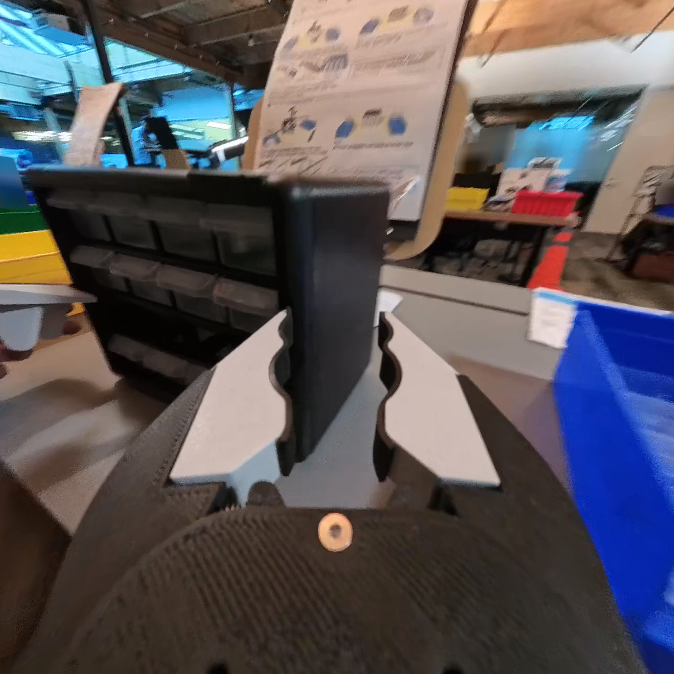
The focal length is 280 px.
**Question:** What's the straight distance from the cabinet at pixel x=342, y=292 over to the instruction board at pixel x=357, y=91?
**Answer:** about 36.2 centimetres

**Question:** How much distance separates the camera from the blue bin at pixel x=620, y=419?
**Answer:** about 17.3 centimetres

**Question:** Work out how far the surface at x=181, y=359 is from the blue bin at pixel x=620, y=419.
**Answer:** about 33.4 centimetres

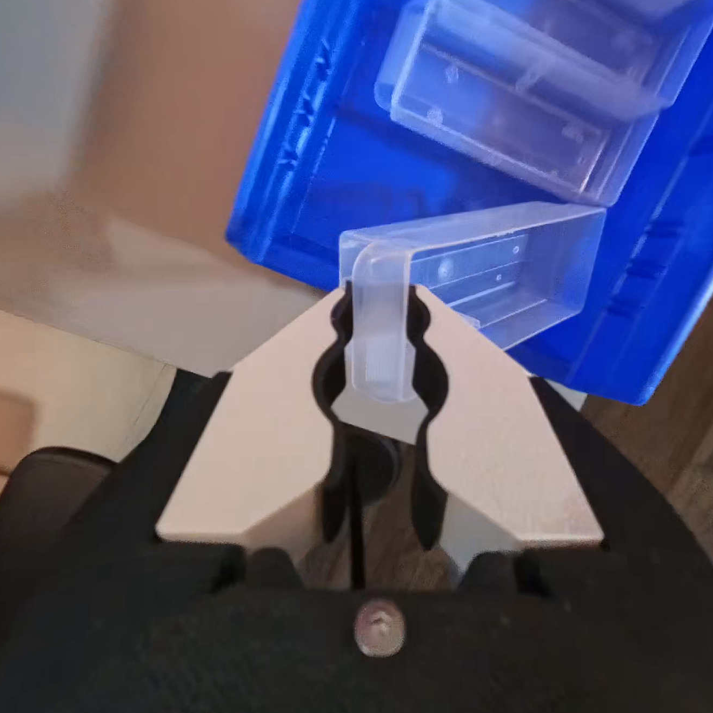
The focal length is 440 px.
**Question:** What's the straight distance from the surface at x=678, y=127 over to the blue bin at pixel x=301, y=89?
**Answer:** about 21.5 centimetres

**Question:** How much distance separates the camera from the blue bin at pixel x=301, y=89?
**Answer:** about 18.4 centimetres

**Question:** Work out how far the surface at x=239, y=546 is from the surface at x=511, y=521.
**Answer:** about 4.0 centimetres

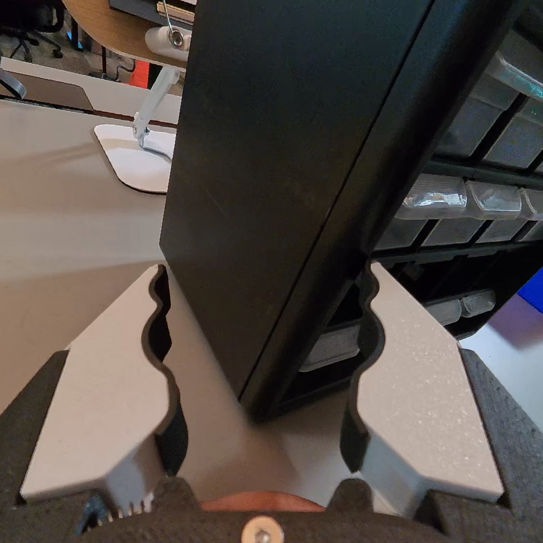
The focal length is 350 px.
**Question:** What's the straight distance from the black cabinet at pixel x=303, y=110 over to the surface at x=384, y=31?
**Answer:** about 3.7 centimetres

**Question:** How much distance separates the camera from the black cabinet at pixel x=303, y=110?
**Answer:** about 13.7 centimetres

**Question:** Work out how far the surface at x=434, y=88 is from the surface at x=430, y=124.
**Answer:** about 0.9 centimetres

